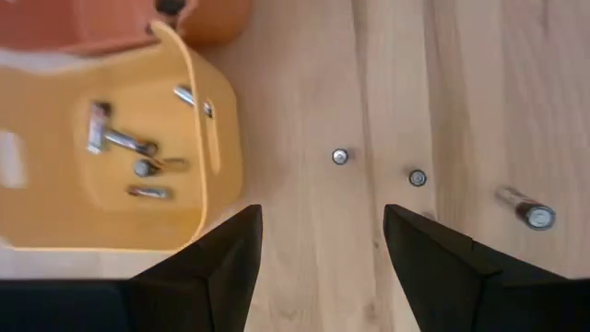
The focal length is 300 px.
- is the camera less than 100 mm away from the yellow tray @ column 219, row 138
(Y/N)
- N
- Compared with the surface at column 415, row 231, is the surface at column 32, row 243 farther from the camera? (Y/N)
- Y
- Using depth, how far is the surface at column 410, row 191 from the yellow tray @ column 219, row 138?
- about 143 mm
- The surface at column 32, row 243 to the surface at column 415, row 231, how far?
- about 282 mm
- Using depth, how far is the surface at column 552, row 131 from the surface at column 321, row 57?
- about 163 mm
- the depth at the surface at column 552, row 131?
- about 191 mm
